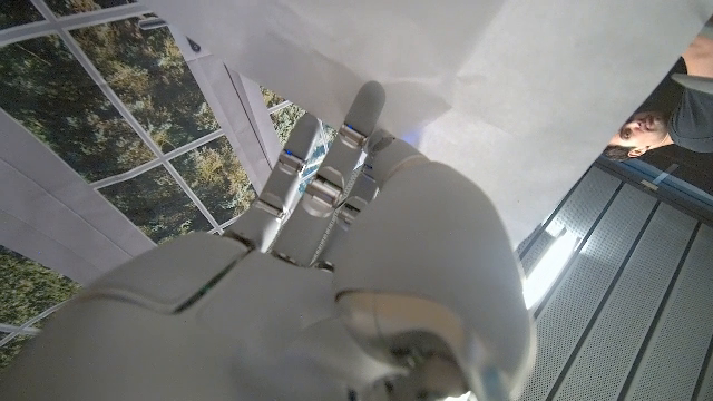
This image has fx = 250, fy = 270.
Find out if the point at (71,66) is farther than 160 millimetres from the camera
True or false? True.
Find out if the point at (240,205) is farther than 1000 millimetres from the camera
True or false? False.
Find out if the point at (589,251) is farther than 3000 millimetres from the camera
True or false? False.
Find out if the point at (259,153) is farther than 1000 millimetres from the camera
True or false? False.
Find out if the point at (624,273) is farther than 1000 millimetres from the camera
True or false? True.
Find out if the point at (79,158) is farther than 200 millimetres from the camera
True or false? True.
